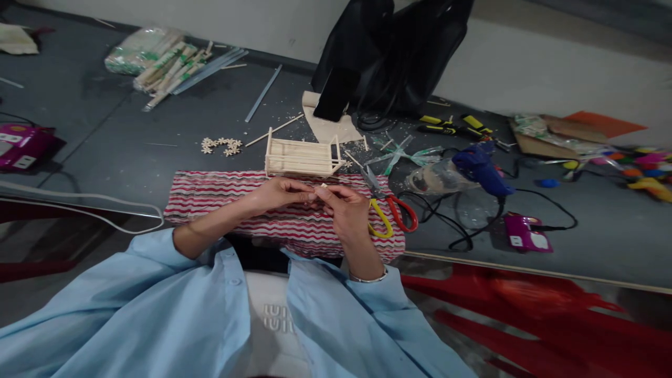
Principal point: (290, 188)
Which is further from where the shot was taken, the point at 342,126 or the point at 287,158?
the point at 342,126

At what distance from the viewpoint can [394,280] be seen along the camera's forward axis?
0.902 ft

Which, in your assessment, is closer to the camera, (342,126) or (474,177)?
(474,177)

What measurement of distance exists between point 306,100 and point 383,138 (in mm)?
237

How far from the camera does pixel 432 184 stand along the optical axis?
0.334 metres

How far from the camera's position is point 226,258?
0.259 metres

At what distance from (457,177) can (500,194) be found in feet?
0.202

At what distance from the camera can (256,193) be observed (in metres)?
0.258

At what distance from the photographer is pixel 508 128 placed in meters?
0.546

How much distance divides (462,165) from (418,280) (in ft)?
2.576

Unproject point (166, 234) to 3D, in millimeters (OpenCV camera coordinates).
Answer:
(-196, 97, 262)

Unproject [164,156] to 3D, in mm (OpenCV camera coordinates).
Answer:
(-252, -83, 333)

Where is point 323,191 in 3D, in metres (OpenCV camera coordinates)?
(0.054, 0.007, 0.271)

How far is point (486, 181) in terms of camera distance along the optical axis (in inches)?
10.50

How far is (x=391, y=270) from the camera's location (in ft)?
0.966

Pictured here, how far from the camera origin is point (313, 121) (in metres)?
0.421

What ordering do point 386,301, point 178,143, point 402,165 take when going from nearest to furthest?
point 386,301, point 178,143, point 402,165

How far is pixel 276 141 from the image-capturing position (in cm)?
34.0

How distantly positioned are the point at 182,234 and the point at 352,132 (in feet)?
1.511

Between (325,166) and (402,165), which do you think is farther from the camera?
(402,165)

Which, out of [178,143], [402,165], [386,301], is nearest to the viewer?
[386,301]

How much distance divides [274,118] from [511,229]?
685 millimetres

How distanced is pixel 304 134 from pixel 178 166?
29.2 centimetres
